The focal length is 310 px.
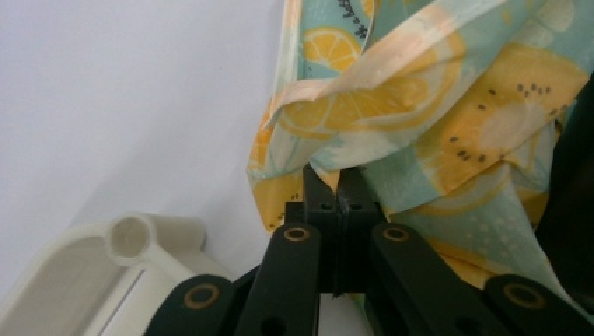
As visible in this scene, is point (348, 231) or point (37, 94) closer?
point (348, 231)

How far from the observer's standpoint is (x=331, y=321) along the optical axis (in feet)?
0.351

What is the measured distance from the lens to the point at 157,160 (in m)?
0.137

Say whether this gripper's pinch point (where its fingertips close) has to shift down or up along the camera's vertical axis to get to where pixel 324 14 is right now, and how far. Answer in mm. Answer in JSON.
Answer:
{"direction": "up", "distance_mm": 66}

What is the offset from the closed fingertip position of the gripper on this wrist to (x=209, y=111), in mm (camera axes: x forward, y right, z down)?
(24, -49, -33)

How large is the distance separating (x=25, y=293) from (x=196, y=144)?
0.076m

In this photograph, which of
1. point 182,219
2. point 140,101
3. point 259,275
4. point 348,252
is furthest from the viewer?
point 140,101

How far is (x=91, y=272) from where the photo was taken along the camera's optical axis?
0.375 feet

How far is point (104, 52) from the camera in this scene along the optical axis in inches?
5.97

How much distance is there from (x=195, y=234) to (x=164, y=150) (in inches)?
1.70

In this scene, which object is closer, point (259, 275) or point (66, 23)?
point (259, 275)

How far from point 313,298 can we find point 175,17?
15.0 cm

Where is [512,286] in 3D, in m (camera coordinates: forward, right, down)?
(0.058, 0.041, 0.023)

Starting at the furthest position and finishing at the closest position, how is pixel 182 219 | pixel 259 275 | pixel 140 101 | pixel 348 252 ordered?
pixel 140 101 > pixel 182 219 > pixel 348 252 > pixel 259 275

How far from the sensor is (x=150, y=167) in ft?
0.449

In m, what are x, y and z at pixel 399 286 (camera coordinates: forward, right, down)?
(0.057, 0.019, 0.022)

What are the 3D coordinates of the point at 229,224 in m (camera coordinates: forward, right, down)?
(0.127, -0.029, 0.024)

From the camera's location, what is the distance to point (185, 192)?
5.21 inches

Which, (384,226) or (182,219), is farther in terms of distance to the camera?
(182,219)

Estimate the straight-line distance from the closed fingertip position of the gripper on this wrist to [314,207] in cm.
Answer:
3.4

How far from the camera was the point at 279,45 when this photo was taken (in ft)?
0.411

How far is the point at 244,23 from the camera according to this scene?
0.468 ft

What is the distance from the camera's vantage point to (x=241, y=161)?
0.430ft

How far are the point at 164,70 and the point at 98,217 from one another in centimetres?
7.4

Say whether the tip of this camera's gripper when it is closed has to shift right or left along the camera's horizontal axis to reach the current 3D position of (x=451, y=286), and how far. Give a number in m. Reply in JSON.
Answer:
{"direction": "right", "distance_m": 0.018}

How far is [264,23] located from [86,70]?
0.093m

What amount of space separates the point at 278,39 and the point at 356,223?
9.6 centimetres
